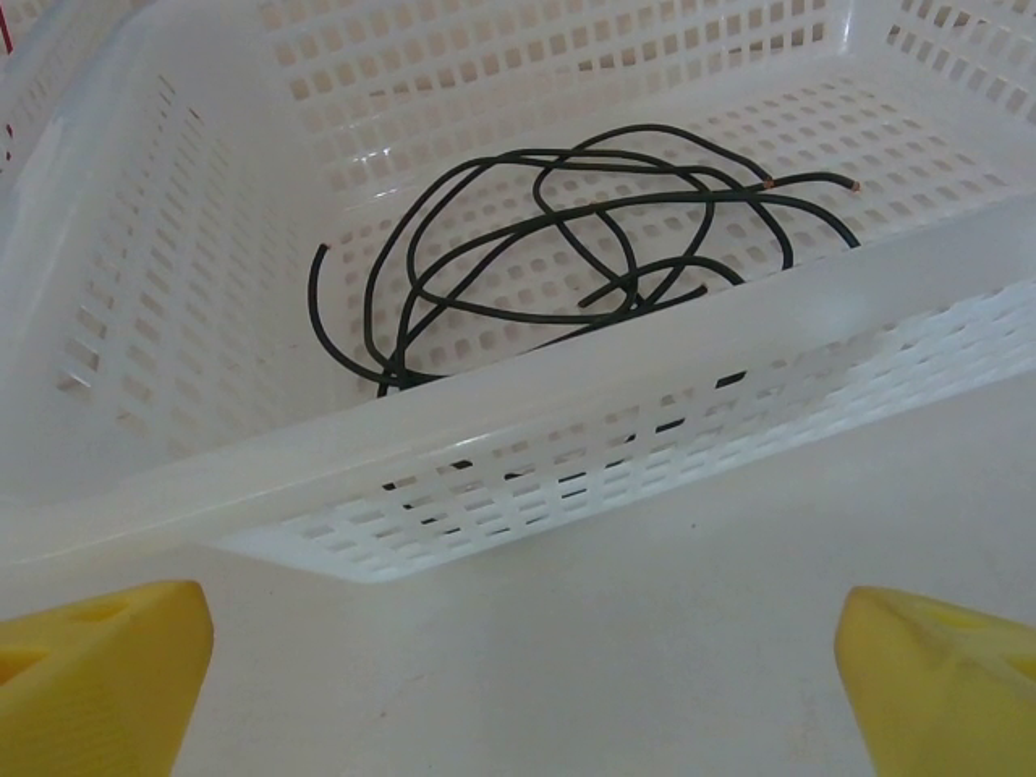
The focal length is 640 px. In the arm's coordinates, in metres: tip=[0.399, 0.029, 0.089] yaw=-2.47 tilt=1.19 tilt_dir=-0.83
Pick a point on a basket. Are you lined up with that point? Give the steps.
Basket: pixel (178, 408)
Going straight down, the gripper lands at: (577, 736)
Error right in the picture ≈ -0.086 m
Error up in the picture ≈ 0.061 m
Picture right, in the arm's axes = (cos(yaw), sin(yaw)) = (cos(-2.47), sin(-2.47)) = (-0.783, -0.622)
Picture up, in the arm's axes = (-sin(yaw), cos(yaw)) = (0.622, -0.783)
Move = error right · picture right + error up · picture up = -0.086 · (-0.783, -0.622) + 0.061 · (0.622, -0.783) = (0.105, 0.006) m
New position = tip + move = (0.399, 0.029) + (0.105, 0.006) = (0.504, 0.035) m
Distance to move = √(0.105² + 0.006²) = 0.105 m
Lined up (within 0.02 m)? 0.105 ≥ 0.02, so no
